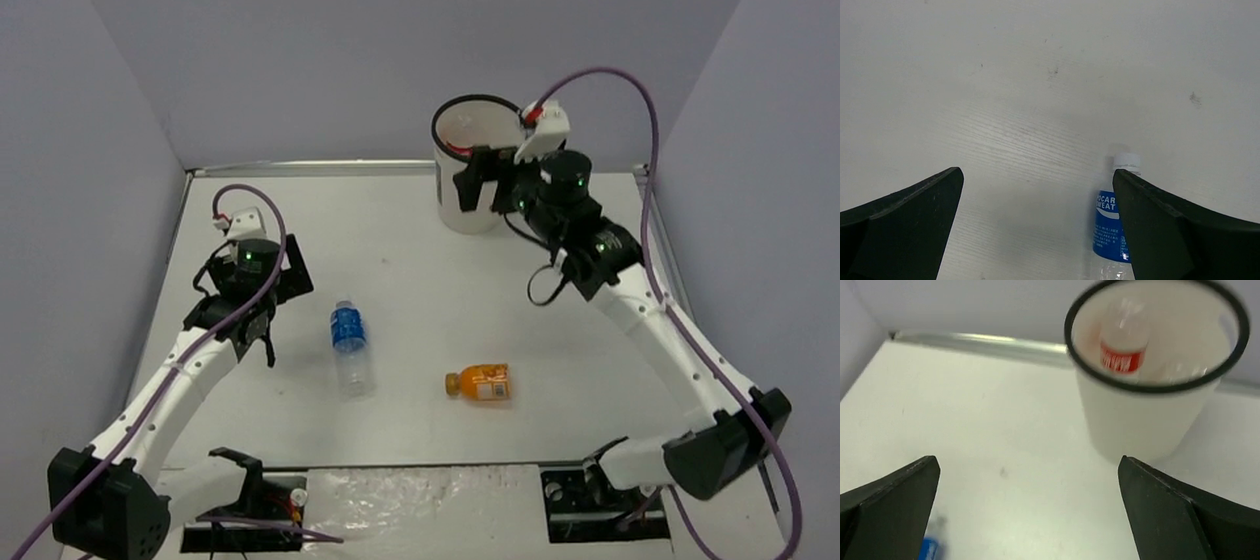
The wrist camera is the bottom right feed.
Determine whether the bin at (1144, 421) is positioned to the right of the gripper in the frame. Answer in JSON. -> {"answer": true}
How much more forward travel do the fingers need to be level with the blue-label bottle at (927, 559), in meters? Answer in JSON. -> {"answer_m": 0.055}
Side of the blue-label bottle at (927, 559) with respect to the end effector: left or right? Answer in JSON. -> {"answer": "left"}
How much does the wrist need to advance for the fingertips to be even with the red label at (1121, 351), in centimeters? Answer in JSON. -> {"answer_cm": 24.9}
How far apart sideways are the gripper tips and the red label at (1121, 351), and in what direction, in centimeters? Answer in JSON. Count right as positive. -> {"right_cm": 12.4}
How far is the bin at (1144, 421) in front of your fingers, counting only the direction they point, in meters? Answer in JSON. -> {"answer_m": 0.152}
